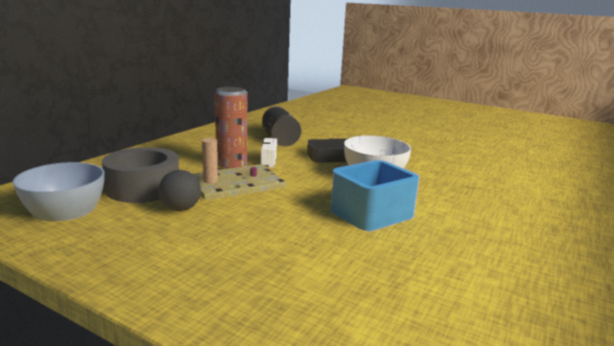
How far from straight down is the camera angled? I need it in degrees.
69
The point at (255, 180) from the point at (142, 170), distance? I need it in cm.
17.3
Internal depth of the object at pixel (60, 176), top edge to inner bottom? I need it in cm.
4.3
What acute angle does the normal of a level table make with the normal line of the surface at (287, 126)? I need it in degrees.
90
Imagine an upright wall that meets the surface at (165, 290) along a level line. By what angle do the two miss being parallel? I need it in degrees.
90
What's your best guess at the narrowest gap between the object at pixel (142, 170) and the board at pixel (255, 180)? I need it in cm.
1.8
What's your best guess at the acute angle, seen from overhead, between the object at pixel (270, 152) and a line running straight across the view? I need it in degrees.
89
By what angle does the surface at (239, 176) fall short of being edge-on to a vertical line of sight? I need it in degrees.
90
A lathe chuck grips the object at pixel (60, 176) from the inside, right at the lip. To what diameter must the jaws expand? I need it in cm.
10.3
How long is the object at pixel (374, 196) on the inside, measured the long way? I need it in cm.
8.2
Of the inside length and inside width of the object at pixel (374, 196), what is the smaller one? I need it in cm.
6.8
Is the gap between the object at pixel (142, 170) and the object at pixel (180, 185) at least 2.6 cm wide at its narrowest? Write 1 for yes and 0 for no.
0
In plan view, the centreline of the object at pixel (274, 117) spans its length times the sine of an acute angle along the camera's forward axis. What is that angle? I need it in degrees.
73
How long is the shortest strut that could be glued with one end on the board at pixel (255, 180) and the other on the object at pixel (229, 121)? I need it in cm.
0.7
